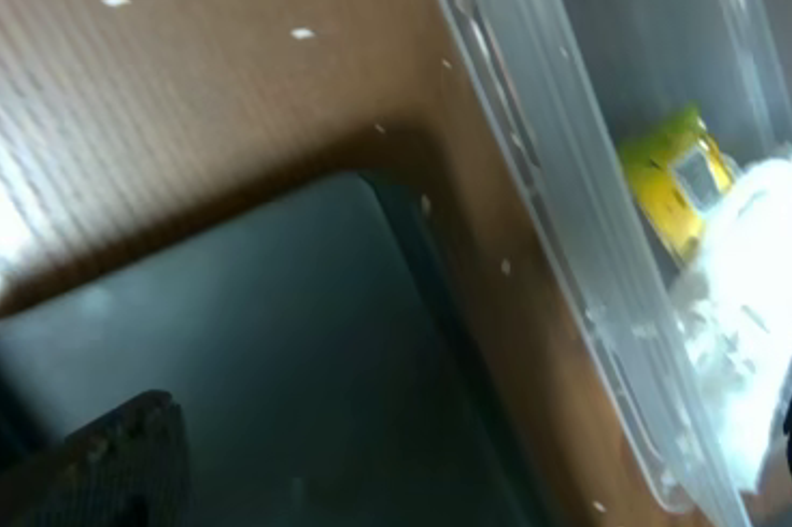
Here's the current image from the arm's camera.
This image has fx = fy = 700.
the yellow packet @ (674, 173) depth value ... 12.1 in
